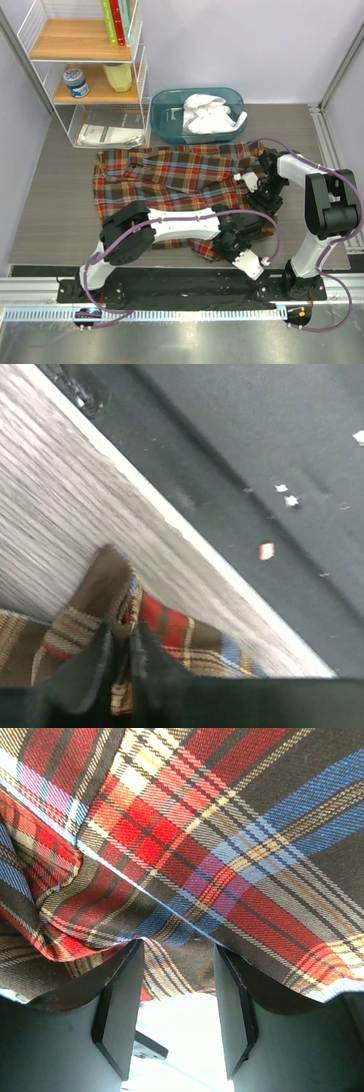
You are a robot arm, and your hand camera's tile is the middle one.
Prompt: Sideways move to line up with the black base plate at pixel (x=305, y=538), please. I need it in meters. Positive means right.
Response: +0.064

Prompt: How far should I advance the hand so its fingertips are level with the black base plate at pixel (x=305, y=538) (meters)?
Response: 0.012

